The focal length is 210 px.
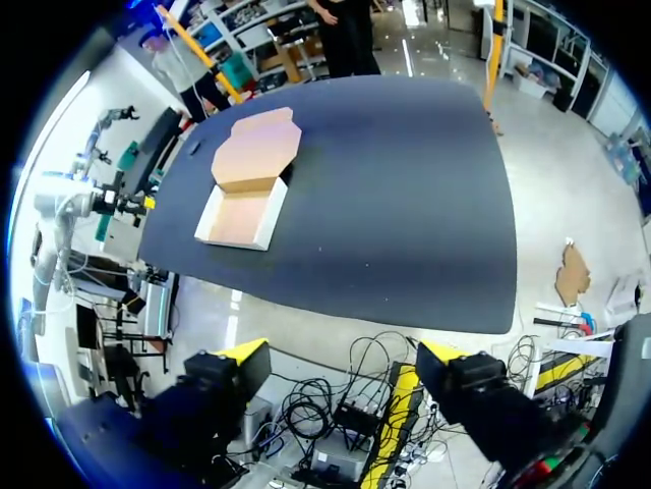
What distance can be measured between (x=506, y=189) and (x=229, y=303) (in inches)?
59.68

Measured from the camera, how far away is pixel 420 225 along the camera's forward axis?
1.092ft

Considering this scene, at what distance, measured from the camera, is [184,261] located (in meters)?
0.46

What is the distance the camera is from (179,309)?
4.699 feet

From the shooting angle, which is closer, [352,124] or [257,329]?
[352,124]

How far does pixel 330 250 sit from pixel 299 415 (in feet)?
3.17

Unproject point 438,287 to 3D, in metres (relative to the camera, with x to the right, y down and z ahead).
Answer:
(0.152, 0.040, 0.303)

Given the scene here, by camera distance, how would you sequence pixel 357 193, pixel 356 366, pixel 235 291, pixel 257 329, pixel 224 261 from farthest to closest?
pixel 235 291
pixel 257 329
pixel 356 366
pixel 224 261
pixel 357 193

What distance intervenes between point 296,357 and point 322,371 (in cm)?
17.1

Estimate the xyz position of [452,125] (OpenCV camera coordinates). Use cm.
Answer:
(25.6, -31.2, 36.7)

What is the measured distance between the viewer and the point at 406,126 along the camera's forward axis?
0.39 m

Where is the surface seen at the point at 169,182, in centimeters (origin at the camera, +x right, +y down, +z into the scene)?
(-69.9, -32.3, 61.7)

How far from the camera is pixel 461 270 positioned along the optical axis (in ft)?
0.98

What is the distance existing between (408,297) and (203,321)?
1564 mm

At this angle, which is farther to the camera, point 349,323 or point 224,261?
point 349,323

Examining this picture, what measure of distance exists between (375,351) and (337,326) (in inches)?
9.33

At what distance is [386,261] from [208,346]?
1.53m

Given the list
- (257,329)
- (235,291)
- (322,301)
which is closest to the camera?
(322,301)

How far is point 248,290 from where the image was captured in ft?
1.26

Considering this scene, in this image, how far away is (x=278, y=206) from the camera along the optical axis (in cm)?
39.9

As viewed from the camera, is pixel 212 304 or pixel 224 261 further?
pixel 212 304

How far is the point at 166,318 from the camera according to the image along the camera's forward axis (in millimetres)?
1336

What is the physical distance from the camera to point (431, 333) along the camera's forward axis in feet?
3.06
